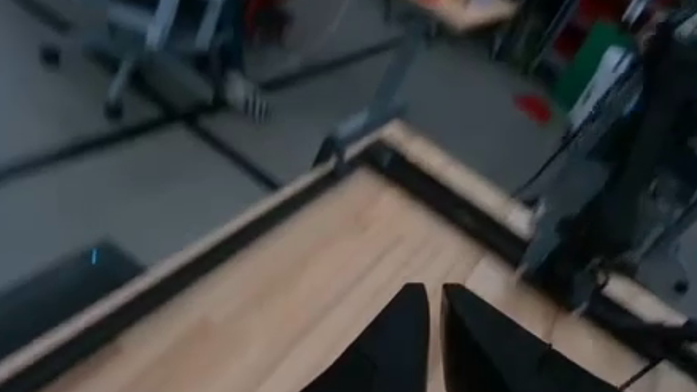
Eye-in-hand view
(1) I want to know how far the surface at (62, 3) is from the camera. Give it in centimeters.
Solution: 249.6 cm
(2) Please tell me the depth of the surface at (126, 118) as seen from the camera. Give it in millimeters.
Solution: 2071 mm
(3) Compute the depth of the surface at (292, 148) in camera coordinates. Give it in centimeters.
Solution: 232.3 cm
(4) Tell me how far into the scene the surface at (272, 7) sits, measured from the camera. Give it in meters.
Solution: 2.889 m
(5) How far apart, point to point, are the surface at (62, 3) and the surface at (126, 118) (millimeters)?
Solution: 843 mm
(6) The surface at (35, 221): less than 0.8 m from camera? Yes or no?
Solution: no
